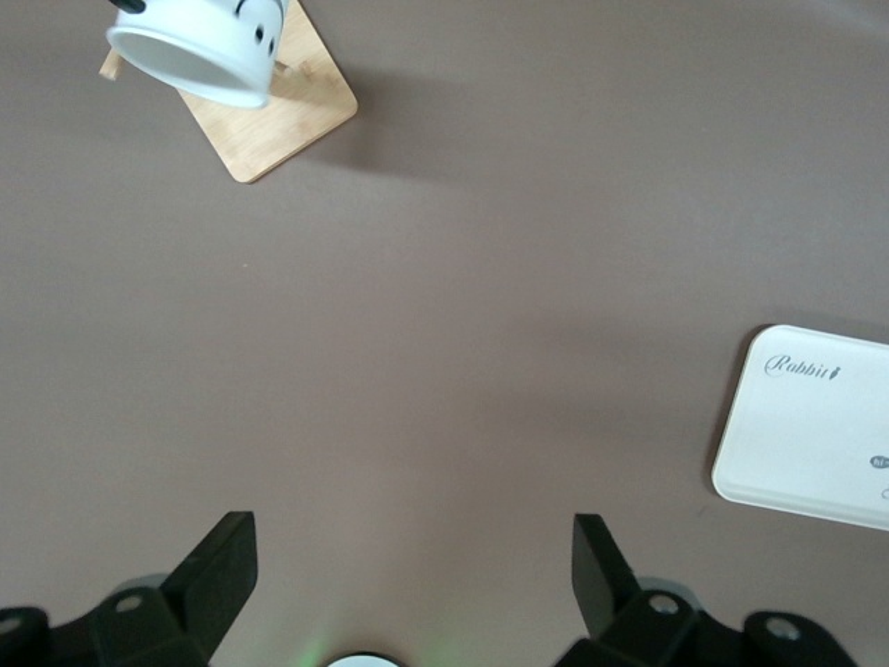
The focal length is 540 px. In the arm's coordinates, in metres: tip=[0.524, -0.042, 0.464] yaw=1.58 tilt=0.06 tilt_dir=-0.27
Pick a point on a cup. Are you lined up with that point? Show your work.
Cup: pixel (193, 50)
Spot straight below the gripper: (447, 334)
Error right in the picture ≈ -0.137 m
Error up in the picture ≈ 0.208 m
Picture right, in the arm's axes = (cos(yaw), sin(yaw)) = (cos(1.58), sin(1.58)) = (-0.009, 1.000)
Picture up, in the arm's axes = (-sin(yaw), cos(yaw)) = (-1.000, -0.009)
Move = error right * picture right + error up * picture up = -0.137 * (-0.009, 1.000) + 0.208 * (-1.000, -0.009) = (-0.207, -0.139) m
Target = tip + move = (0.524, -0.042) + (-0.207, -0.139) = (0.317, -0.181) m
Length of the move = sqrt((-0.207)^2 + (-0.139)^2) = 0.249 m
Lined up (within 0.02 m)? 0.249 >= 0.02, so no
